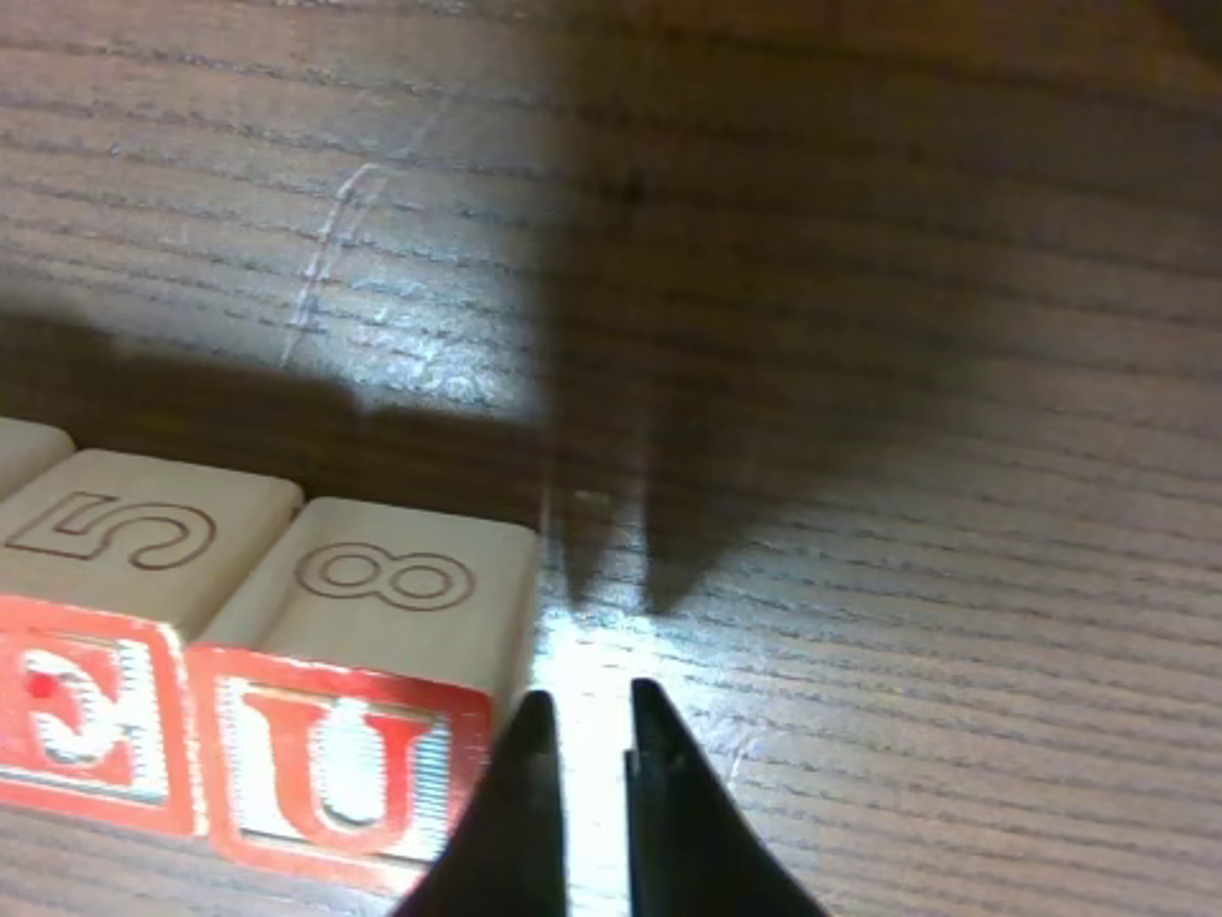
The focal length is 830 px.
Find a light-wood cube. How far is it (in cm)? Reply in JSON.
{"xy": [57, 599], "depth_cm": 7.7}
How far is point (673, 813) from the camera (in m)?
0.07
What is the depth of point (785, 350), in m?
0.09
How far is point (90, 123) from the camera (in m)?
0.09
